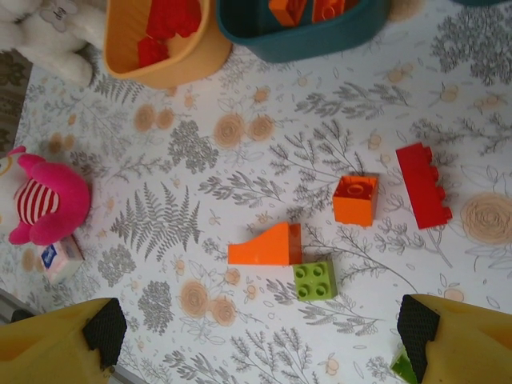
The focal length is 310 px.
Which of these is closer to the viewer: the orange wedge at x=265, y=246 or the loose red brick at x=422, y=186? The loose red brick.
Does the lime green brick at x=316, y=279 stretch wider than 2 inches? Return a boolean. False
Out of the orange square brick at x=354, y=199 and the table at x=200, y=120, which is closer in? The orange square brick.
Is the orange square brick at x=354, y=199 more than 2 inches wide, edge to edge? Return a boolean. False
How distant is the table at x=200, y=120 from the orange square brick at x=354, y=199? A rough figure will do. Say it as you would aloud. Nine inches.
